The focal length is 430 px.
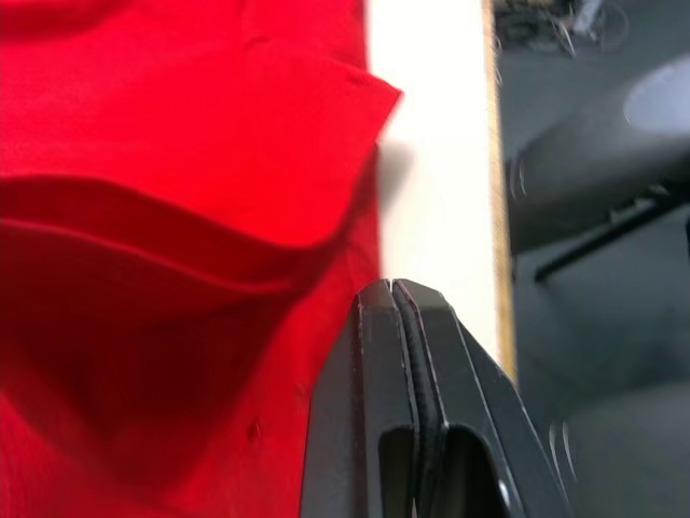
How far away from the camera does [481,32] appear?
186mm

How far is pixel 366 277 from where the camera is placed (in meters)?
0.110

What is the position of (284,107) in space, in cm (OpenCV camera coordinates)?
(-1.9, -4.6, 12.9)

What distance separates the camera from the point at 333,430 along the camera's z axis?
5.8 centimetres

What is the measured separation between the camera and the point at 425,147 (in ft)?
0.480

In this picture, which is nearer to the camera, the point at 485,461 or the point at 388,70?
the point at 485,461

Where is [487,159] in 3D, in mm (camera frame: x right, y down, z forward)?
(49, -34, 146)

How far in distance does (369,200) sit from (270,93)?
4.7 cm

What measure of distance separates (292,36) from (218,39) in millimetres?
26

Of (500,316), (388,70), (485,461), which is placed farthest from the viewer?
(388,70)

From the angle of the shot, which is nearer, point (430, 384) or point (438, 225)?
point (430, 384)

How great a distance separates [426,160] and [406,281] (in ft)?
0.227

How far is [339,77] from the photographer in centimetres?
13.2

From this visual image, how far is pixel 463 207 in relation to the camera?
13.4 cm

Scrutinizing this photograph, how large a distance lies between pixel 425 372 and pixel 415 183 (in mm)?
83

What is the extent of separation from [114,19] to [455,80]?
12.9 cm

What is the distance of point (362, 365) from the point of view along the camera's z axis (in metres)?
0.064

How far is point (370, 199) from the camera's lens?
12.3 centimetres

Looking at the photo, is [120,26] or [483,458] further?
[120,26]

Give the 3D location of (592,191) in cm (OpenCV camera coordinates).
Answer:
(17.8, -4.8, 30.2)

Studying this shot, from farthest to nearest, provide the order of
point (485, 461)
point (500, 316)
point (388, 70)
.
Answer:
point (388, 70), point (500, 316), point (485, 461)

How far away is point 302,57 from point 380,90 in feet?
0.091

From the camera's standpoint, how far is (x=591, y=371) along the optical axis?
2.642ft
